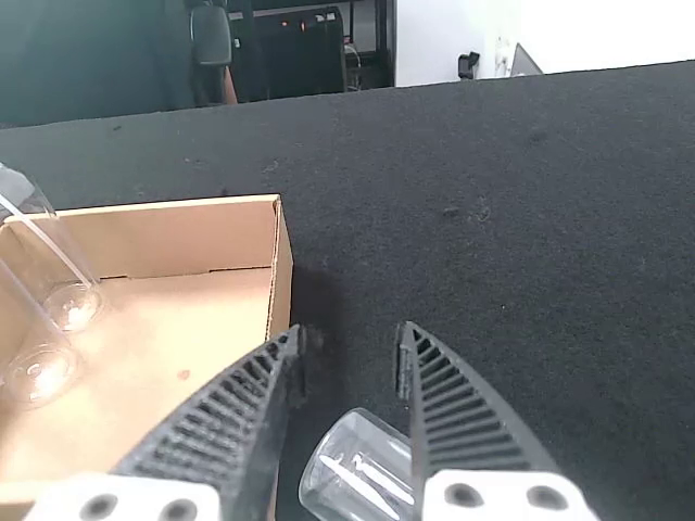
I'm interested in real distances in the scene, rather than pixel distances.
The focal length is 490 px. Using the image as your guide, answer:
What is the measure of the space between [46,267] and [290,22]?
4.686 feet

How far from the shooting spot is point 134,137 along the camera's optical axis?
0.418m

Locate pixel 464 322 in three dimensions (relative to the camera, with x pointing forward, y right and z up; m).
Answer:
(0.253, 0.063, -0.035)

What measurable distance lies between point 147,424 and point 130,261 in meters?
0.099

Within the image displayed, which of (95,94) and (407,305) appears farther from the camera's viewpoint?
(95,94)

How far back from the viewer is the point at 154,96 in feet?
2.415

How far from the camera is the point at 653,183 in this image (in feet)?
1.024

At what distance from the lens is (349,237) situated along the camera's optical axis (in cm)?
30.6

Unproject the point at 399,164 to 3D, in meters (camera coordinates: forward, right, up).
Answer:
(0.354, 0.042, 0.065)

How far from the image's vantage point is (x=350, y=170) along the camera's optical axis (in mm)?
355

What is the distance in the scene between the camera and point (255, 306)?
0.272 m

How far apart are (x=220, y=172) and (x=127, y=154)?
0.089m

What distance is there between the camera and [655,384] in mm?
220

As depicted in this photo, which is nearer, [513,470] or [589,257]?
[513,470]

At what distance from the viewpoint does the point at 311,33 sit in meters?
1.535

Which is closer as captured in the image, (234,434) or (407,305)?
(234,434)

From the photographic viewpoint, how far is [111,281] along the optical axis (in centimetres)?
29.6

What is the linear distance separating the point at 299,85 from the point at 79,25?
1056 millimetres

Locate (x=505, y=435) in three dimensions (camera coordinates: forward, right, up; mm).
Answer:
(89, 30, -33)

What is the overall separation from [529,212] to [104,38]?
2.018 ft

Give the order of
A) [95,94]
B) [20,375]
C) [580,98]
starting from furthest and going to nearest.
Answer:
[95,94]
[580,98]
[20,375]

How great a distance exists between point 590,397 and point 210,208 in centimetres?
20.3

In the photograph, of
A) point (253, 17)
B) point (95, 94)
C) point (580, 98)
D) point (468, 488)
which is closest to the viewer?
point (468, 488)
